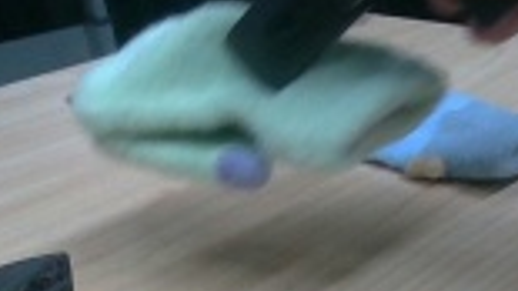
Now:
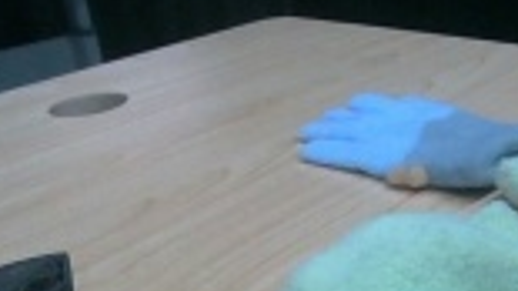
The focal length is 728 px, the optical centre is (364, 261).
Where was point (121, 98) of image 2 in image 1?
hidden
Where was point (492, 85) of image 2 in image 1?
[510, 76]
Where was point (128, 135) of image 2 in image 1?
hidden
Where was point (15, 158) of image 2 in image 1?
[32, 147]
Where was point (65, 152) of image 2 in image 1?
[82, 141]
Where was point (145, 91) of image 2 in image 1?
hidden
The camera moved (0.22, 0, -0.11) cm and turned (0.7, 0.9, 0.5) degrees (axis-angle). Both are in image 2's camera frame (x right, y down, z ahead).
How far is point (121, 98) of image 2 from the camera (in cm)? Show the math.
In image 1: hidden, so can't triangulate
Depth by eye: about 47.8 cm
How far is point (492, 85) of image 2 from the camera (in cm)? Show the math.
In image 1: (510, 76)
Lens distortion: small
With the camera's turn undone = (510, 76) rotated by (-0.7, -0.9, -0.5) degrees = (496, 85)
Shift in x = 496 - 492 = 4 px, too small to triangulate
Depth by eye: about 44.9 cm
